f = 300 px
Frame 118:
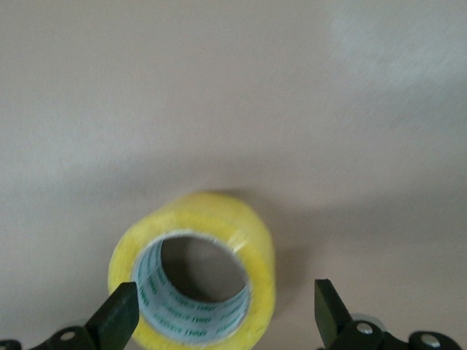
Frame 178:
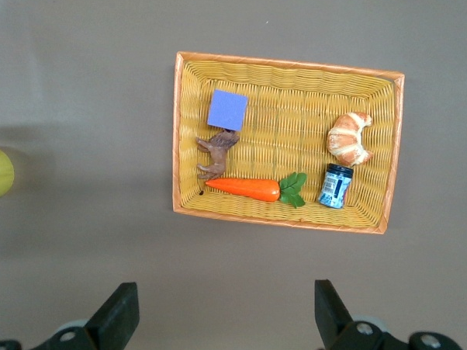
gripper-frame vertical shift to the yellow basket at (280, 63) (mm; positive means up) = +207
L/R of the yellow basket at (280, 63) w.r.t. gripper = right
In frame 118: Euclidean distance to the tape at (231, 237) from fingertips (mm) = 27
